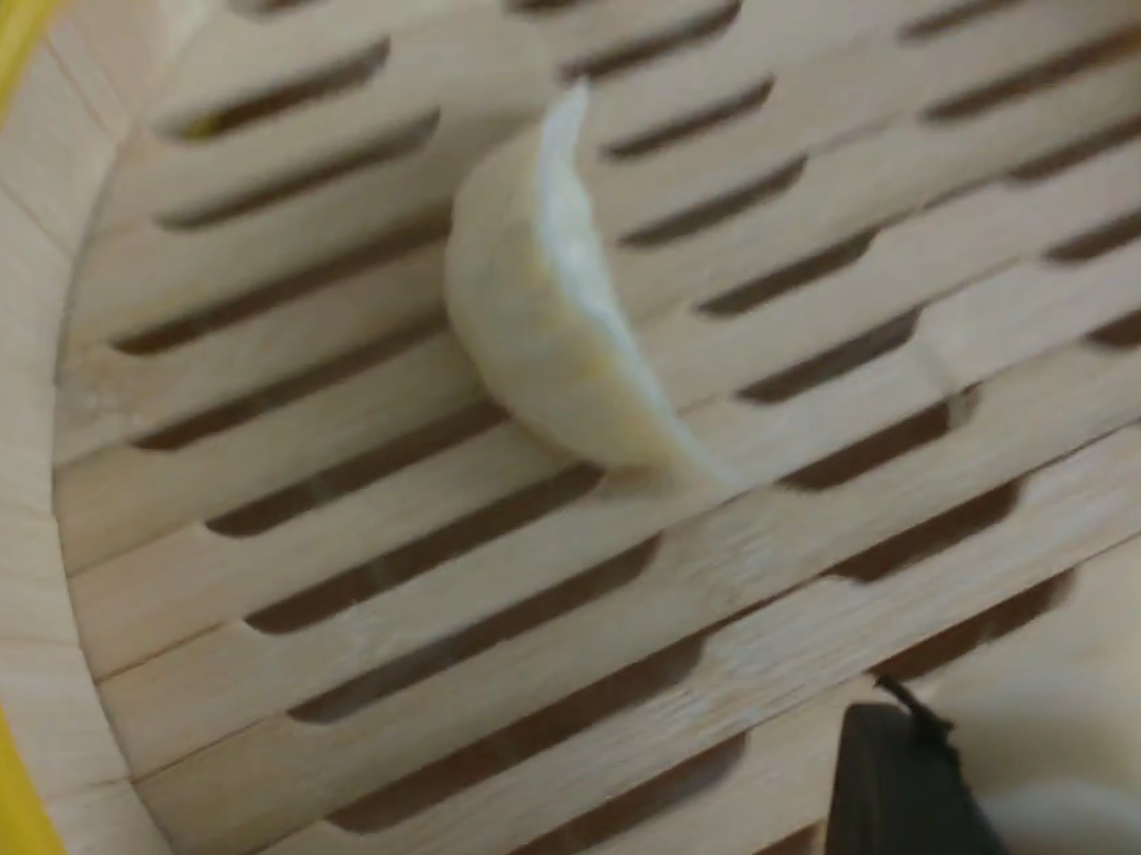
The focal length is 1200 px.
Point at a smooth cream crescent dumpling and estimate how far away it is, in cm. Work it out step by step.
Pixel: (533, 305)
Edges: (499, 147), (610, 468)
Size in pixels = √((610 − 499)² + (468 − 147)²) = 340 px
True size ≈ 4.3 cm
Depth = focal length × true size ÷ size in pixels = 1200 × 4.3 ÷ 340 = 15.2 cm
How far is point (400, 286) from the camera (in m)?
0.16
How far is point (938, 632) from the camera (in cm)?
15.9
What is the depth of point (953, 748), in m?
0.10
